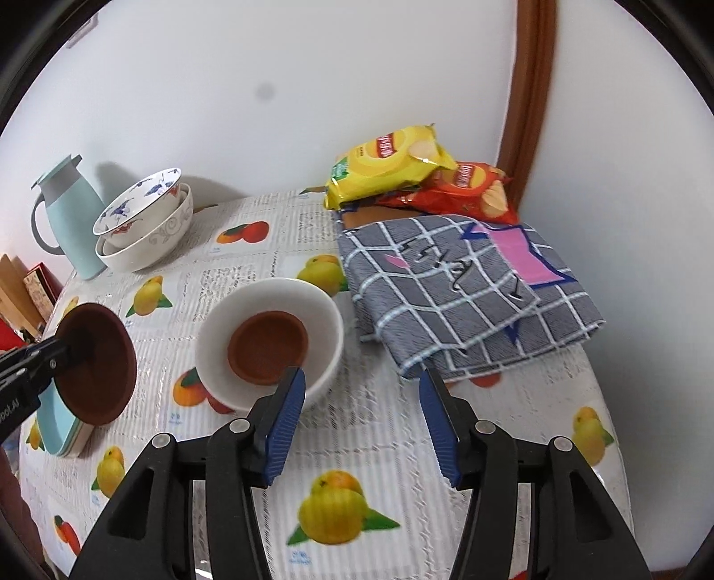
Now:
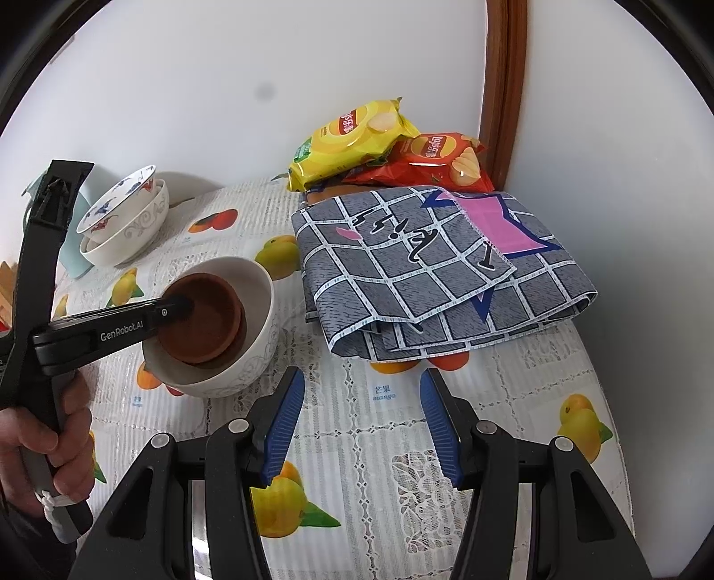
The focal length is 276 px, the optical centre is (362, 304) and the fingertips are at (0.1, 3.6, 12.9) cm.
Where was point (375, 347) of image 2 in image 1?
[428, 368]
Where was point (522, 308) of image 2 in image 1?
[544, 334]
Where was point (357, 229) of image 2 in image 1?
[403, 257]
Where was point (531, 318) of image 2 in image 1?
[551, 343]
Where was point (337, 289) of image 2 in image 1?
[401, 318]
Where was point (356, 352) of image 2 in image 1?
[416, 374]
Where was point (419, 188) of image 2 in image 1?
[453, 217]
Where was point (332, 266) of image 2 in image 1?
[392, 295]
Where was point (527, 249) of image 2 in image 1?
[548, 280]
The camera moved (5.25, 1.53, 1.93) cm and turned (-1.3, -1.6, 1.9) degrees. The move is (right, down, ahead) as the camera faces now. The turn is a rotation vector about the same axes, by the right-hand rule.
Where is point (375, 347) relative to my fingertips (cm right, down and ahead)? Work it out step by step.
In image 1: (428, 368)
Lens distortion: small
With the camera's turn undone = (428, 368) rotated by (1.3, 1.6, -1.9) degrees = (438, 360)
Parallax in x = 438 - 375 = 63 px
Pixels from centre = 438 - 362 = 76 px
Depth = (focal length * move right - pixels from centre * move ahead) / parallax = (276 * 5.25 - 76 * 1.93) / 63 = (1449 - 146.68) / 63 = 1302.32 / 63 = 20.7 cm
Right of the camera = (x - centre x) * depth / focal length = (375 - 362) * 20.7 / 276 = 1.0 cm
Down from the camera = (y - centre y) * depth / focal length = (347 - 304) * 20.7 / 276 = 3.2 cm
Offset = (right, down, depth) - fingertips = (1.0, 3.2, 20.7) - (0.1, 3.6, 12.9) = (0.9, -0.4, 7.8) cm
Between the fingers? no
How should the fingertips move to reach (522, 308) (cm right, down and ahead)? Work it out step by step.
In image 1: (544, 334)
Lens distortion: too large to triangulate
Depth by eye: about 20.5 cm
Right of the camera: about 13.5 cm
Down from the camera: about 0.4 cm
Offset = (right, down, depth) - fingertips = (13.5, 0.4, 20.5) - (0.1, 3.6, 12.9) = (13.4, -3.2, 7.6) cm
Between the fingers? no
